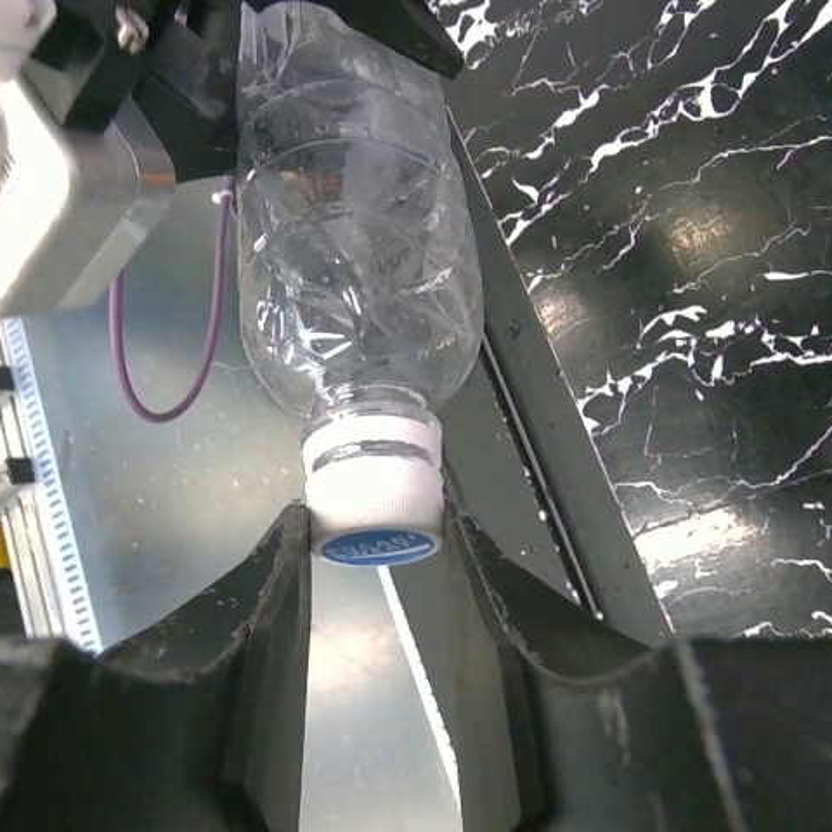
The bottle seen at (359, 276) lies at a distance from the blue label seen at (378, 546) of about 6 centimeters.
Measured across, the white cap seen at (375, 503) comes to 3 centimeters.
Looking through the camera, the blue label seen at (378, 546) is about 14 centimeters away.
